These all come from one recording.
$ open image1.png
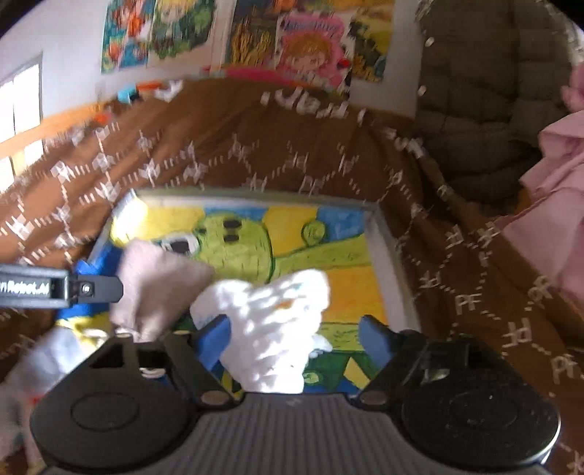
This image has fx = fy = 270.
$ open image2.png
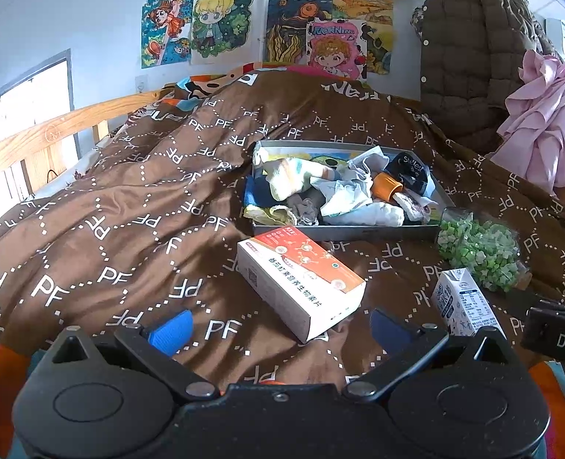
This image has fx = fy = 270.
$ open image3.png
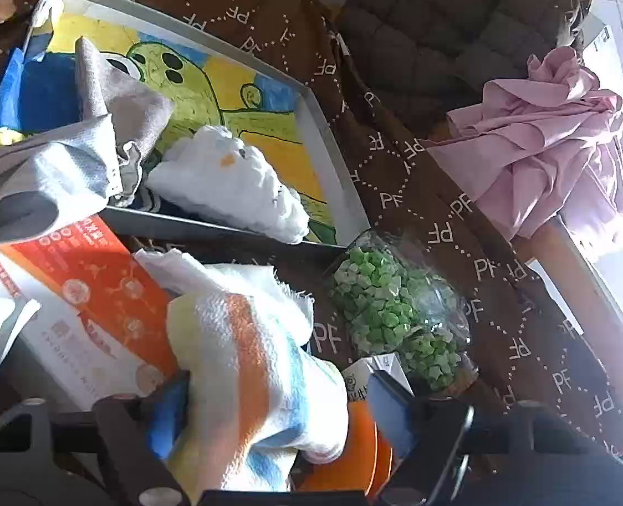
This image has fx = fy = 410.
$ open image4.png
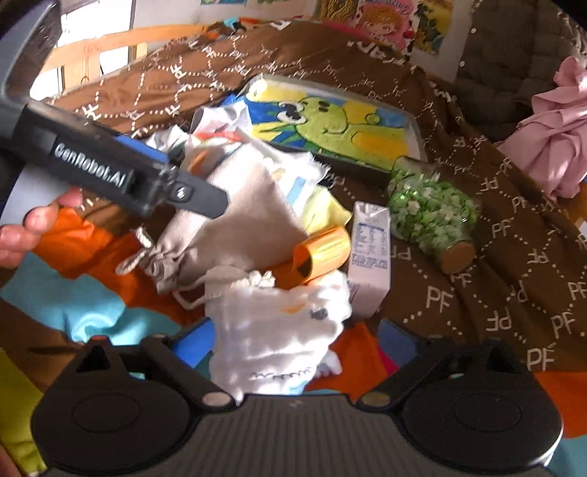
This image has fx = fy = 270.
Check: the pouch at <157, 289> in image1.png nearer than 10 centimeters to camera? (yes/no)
No.
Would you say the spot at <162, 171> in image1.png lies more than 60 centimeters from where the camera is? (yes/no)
No.
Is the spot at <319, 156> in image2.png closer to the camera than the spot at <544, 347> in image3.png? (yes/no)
No.
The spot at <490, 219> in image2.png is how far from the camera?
~34.1 centimeters.
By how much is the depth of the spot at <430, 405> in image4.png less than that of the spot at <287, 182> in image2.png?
35.9 centimeters.
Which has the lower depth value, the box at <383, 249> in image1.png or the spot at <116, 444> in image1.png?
The spot at <116, 444> in image1.png.
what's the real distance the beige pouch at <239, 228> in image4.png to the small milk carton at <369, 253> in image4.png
~12.0 centimeters.
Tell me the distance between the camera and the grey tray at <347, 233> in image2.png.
~39.4 centimeters.
